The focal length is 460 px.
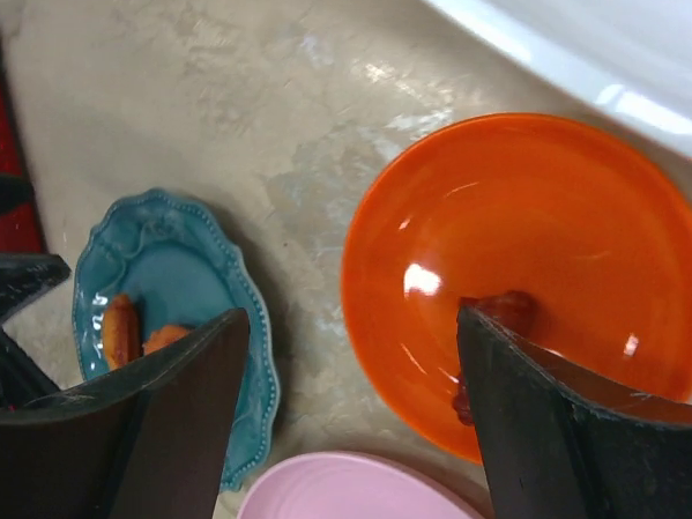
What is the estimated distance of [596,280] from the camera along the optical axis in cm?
17.7

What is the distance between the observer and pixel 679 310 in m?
0.158

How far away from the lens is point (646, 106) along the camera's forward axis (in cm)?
10.4

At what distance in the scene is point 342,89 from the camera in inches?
9.28

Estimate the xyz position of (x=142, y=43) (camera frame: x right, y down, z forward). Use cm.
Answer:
(-14.0, -14.8, 31.3)

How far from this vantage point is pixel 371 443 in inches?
9.82

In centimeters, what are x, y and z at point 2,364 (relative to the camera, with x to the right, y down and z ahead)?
(-33.9, 10.4, 45.0)

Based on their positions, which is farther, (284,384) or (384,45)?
(284,384)

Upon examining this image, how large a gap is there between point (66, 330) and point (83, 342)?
2.95 inches

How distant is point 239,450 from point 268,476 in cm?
3.0

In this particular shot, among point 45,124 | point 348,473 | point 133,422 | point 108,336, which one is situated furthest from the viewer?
point 45,124

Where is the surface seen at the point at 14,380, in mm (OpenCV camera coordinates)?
(-325, 119, 445)

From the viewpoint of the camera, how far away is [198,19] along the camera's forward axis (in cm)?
28.4

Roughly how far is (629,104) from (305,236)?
0.178 metres

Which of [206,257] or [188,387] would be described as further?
[206,257]

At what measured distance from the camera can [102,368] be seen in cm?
34.7

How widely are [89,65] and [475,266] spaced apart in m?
0.329

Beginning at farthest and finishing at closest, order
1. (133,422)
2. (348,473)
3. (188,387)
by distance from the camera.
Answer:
(348,473), (188,387), (133,422)

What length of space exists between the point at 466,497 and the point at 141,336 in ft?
0.782

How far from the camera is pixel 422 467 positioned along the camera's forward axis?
0.235 metres

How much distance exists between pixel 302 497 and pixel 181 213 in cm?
18.2

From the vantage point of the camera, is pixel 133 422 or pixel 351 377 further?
pixel 351 377

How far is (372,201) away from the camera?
0.702 ft
